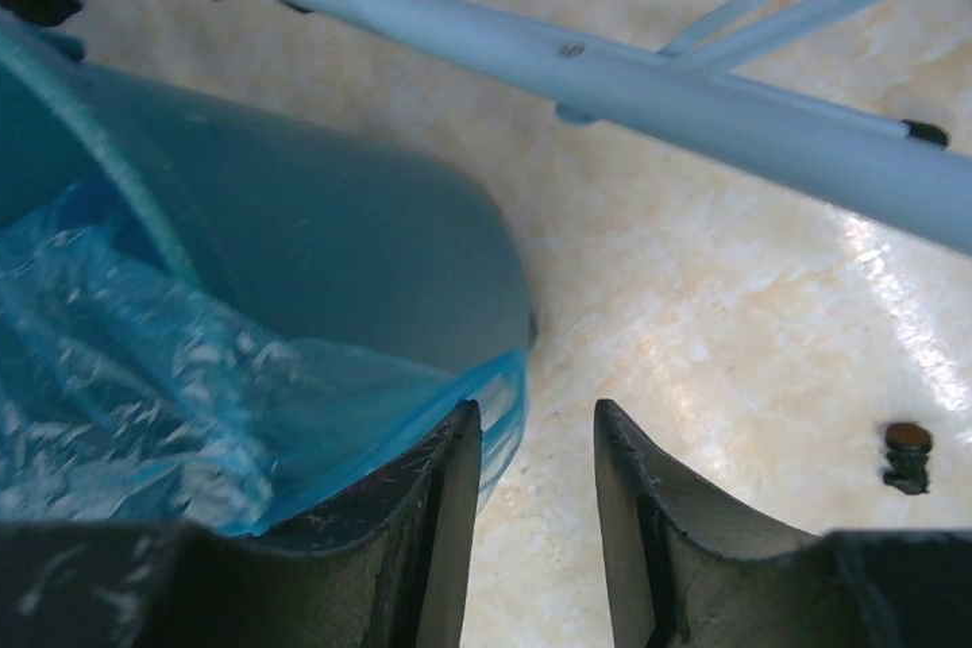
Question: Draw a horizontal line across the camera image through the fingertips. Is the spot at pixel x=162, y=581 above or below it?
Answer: In the camera image, the spot at pixel x=162, y=581 is below the fingertips.

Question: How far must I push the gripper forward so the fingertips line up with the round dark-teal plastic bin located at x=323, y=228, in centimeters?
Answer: That'd be 5.8 cm.

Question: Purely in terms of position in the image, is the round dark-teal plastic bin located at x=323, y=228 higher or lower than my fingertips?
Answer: The round dark-teal plastic bin located at x=323, y=228 is higher in the image.

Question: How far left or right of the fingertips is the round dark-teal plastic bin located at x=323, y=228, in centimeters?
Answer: Should be 6.6 cm left.

